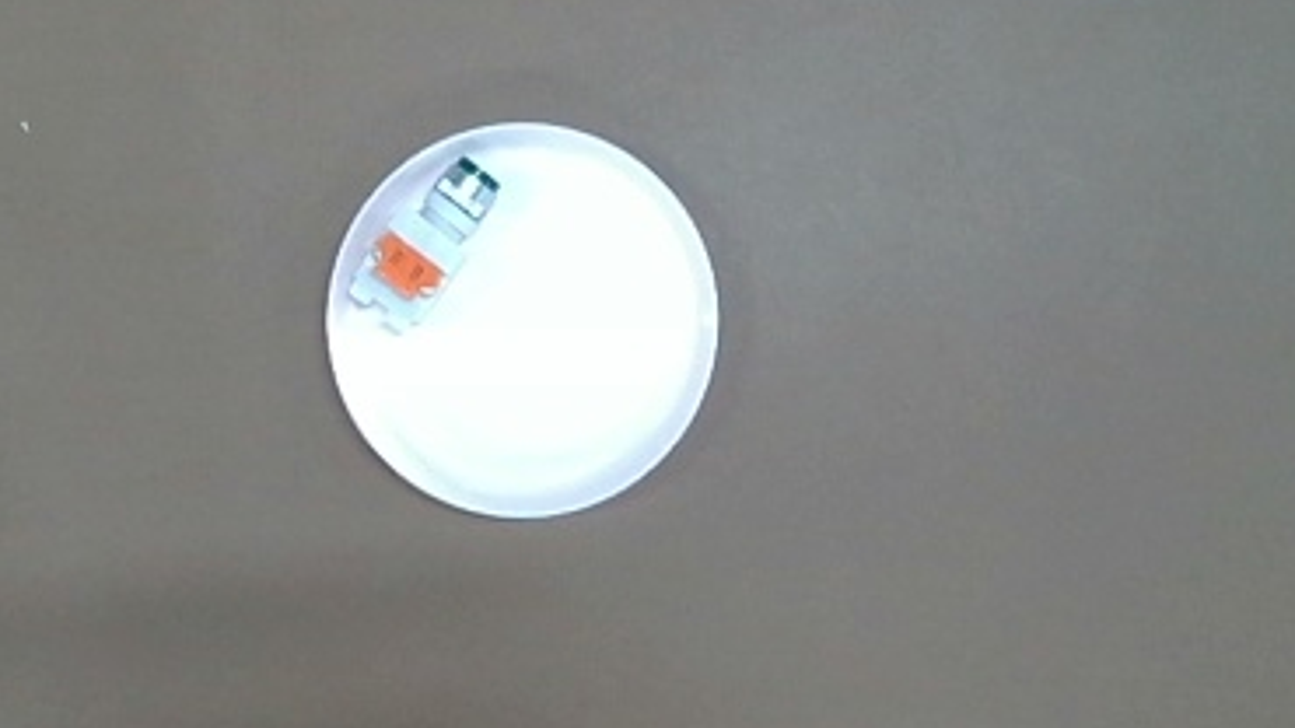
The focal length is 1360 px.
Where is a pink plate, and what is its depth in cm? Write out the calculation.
Position in the image: (572, 390)
Opposite edges: (382, 462), (662, 183)
Span in pixels = √((662 - 382)² + (462 - 183)²) = 395 px
Real span ≈ 18.7 cm
Depth = focal length · real span / span in pixels = 1360 · 18.7 / 395 = 64.4 cm
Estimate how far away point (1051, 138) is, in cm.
64.2
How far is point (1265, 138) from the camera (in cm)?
64.0
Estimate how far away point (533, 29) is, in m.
0.641
